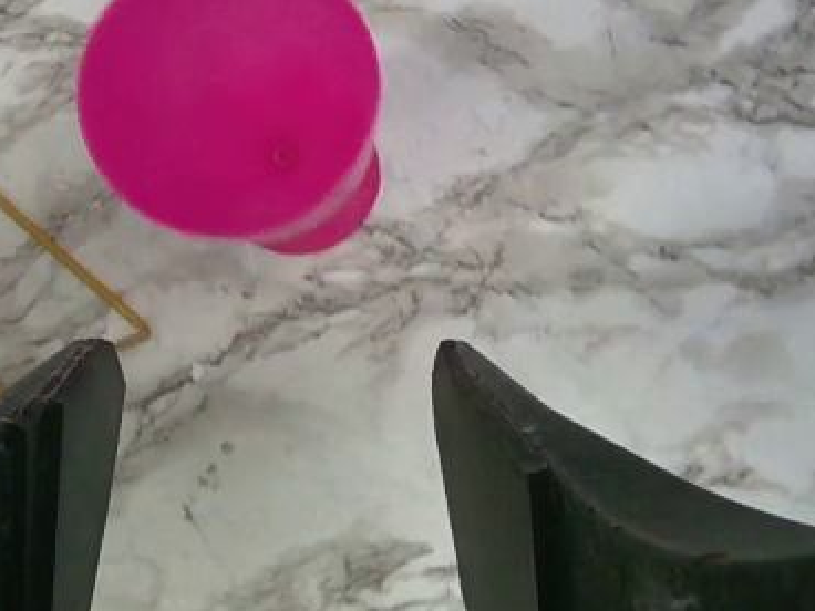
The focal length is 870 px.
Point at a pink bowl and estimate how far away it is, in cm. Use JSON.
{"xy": [227, 78], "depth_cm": 25.7}
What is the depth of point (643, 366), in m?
0.38
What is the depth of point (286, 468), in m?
0.40
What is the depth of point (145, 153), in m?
0.24
